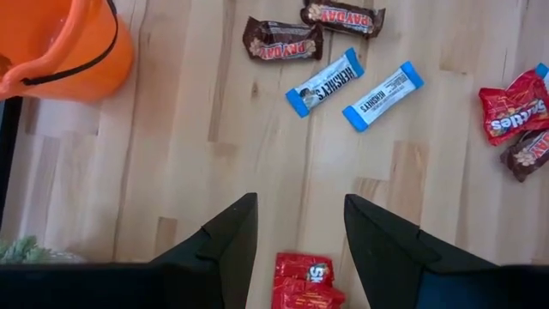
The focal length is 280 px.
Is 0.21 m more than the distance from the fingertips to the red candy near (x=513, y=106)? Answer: No.
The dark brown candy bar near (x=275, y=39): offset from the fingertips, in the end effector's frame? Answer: Left by 0.012 m, up by 0.073 m, forward by 0.246 m.
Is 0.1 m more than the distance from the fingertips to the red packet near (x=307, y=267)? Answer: No.
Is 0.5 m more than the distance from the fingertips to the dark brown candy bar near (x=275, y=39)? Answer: Yes.
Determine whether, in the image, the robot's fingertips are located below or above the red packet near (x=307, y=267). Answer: Above.
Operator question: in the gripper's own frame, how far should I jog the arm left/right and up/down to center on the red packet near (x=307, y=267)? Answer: Right by 0.024 m, down by 0.171 m.
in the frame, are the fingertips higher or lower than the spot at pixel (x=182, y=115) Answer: Lower.
